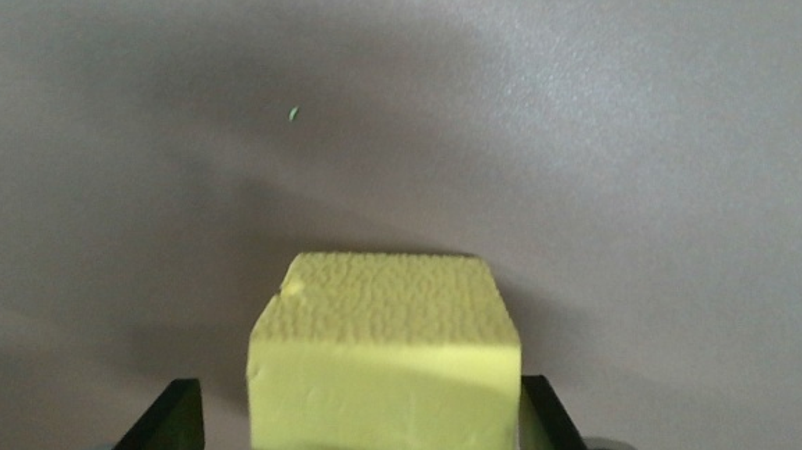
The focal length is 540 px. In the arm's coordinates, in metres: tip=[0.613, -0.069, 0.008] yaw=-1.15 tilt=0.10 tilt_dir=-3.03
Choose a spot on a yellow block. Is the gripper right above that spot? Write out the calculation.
Yellow block: pixel (385, 356)
Spot straight below the gripper: (361, 383)
Error right in the picture ≈ 0.010 m
Error up in the picture ≈ 0.035 m
Picture right, in the arm's axes = (cos(yaw), sin(yaw)) = (cos(-1.15), sin(-1.15)) = (0.408, -0.913)
Picture up, in the arm's axes = (-sin(yaw), cos(yaw)) = (0.913, 0.408)
Move = error right × picture right + error up × picture up = 0.010 × (0.408, -0.913) + 0.035 × (0.913, 0.408) = (0.036, 0.005) m
Goal = tip + move = (0.613, -0.069) + (0.036, 0.005) = (0.649, -0.064) m
Distance to move = √(0.036² + 0.005²) = 0.036 m
Lined up (within 0.02 m)? 0.036 ≥ 0.02, so no
